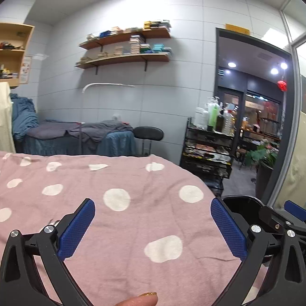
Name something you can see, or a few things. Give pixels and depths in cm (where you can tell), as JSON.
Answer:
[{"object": "blue-covered bed", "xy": [77, 138], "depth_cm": 96.6}, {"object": "black stool", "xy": [149, 134], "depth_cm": 143.5}, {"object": "black wire cart", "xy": [208, 150]}]

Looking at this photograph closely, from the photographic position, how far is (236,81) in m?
3.528

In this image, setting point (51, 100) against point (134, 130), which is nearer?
point (134, 130)

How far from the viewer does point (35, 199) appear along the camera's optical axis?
275 millimetres

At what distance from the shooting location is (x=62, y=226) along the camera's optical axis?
0.066m

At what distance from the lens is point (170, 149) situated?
153.4 cm

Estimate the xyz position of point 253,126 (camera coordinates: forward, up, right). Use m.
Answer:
(3.559, 0.844, 3.032)

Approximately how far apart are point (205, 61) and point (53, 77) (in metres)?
2.374

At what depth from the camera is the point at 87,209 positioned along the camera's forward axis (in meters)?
0.092

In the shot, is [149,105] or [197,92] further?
[149,105]

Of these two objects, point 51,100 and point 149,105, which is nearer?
point 149,105

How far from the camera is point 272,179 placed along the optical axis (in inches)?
49.97

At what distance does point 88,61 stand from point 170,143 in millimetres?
1410

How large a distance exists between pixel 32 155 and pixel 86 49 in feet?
5.878

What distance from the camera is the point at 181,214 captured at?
307 mm

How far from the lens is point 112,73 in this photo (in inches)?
59.59

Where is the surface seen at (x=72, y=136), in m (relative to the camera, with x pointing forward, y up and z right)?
(0.973, 0.127, -0.609)

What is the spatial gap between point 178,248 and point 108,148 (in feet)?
3.158
